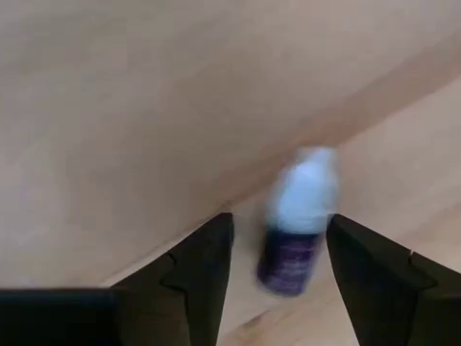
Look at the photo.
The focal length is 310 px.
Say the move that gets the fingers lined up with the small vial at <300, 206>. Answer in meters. right by 0.006, up by 0.009
